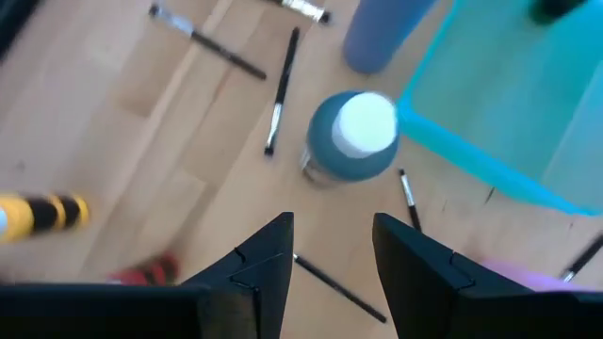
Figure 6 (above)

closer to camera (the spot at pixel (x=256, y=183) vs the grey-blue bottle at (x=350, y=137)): The grey-blue bottle at (x=350, y=137)
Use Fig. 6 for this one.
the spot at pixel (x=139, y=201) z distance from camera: 28.5 centimetres
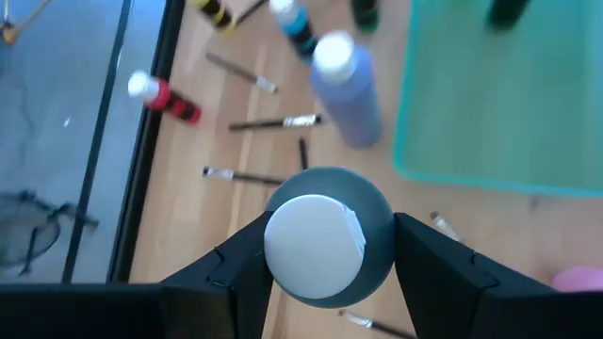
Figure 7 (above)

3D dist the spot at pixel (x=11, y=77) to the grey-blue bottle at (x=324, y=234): 284.7 centimetres
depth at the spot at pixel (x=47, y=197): 171.2 centimetres
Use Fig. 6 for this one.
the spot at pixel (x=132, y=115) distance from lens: 29.0 centimetres
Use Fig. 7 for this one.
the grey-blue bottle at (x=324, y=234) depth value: 8.4 centimetres
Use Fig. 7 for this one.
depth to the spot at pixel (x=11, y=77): 203.1 centimetres
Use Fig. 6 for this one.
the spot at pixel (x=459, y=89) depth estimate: 30.9 centimetres
